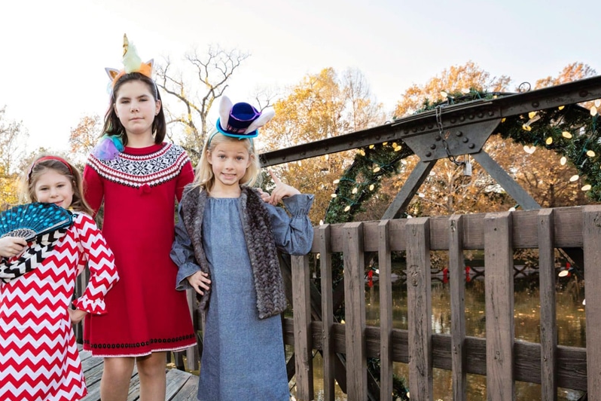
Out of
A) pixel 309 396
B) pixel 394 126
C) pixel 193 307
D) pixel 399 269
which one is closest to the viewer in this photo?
pixel 309 396

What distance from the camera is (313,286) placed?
11.0 feet

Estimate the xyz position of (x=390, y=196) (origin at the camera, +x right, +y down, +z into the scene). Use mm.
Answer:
(3576, -93, 22915)

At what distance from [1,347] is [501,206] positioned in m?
22.6

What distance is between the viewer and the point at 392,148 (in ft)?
15.7

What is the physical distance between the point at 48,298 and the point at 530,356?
1945 millimetres

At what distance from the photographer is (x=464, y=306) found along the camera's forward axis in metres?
2.47

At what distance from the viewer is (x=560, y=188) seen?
2286 cm

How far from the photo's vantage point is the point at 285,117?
27.4 m

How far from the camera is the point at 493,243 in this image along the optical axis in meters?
2.35

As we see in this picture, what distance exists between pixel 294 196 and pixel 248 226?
0.23 metres

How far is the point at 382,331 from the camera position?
2.62 meters

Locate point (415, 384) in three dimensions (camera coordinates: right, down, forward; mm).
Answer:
(522, 872, 2496)

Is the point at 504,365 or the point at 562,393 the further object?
the point at 562,393

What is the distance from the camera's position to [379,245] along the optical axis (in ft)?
8.66

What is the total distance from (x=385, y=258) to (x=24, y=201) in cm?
167

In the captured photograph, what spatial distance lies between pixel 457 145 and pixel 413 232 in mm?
1800

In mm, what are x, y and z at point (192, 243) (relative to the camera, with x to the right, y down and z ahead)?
(-426, 166, 1959)

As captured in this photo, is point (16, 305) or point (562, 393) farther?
point (562, 393)

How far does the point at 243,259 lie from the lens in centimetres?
193

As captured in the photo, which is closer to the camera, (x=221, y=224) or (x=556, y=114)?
(x=221, y=224)

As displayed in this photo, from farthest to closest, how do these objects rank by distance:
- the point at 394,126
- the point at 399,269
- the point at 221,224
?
1. the point at 399,269
2. the point at 394,126
3. the point at 221,224

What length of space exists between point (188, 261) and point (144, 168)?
1.49ft
